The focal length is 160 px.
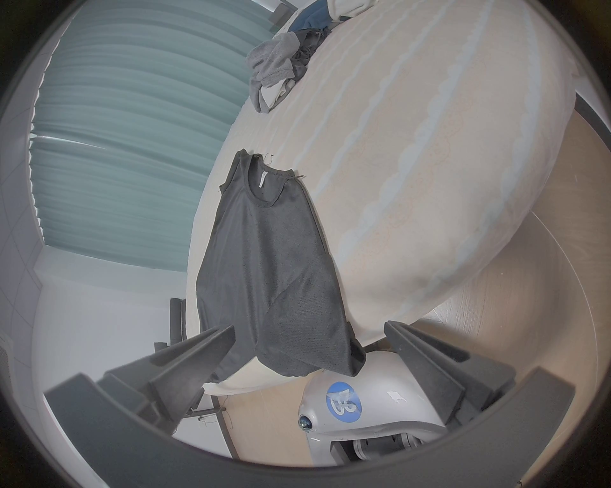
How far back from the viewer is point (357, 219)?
14.1cm

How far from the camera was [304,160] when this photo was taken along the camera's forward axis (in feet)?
0.70

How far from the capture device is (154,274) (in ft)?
6.17

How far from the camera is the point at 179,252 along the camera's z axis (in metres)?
1.99

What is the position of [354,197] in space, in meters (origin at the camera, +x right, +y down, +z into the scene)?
(0.046, -0.044, 0.147)

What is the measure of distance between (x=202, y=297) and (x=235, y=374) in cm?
33.0

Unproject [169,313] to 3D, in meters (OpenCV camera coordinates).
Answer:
(-1.885, 0.966, 1.778)

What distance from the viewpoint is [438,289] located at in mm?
100

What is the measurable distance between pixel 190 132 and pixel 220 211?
1351 millimetres

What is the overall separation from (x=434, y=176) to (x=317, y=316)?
0.502 ft

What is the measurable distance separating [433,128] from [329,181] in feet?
0.37

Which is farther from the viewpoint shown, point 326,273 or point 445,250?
point 326,273

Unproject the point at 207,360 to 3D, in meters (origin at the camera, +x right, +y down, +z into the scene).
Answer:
(-0.046, 0.055, 0.060)

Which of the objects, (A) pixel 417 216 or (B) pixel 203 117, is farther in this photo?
(B) pixel 203 117

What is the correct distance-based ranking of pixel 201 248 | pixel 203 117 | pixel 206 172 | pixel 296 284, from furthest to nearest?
pixel 206 172 > pixel 203 117 > pixel 201 248 > pixel 296 284

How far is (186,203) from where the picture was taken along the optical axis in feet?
5.16

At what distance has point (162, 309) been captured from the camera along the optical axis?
173.7cm

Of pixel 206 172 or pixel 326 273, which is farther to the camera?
pixel 206 172

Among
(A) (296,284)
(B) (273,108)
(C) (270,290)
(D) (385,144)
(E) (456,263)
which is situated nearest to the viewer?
(E) (456,263)

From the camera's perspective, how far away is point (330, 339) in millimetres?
134

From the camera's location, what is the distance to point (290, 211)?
0.689 feet

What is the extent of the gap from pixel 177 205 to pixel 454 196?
84.70 inches

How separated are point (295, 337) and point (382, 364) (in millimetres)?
238
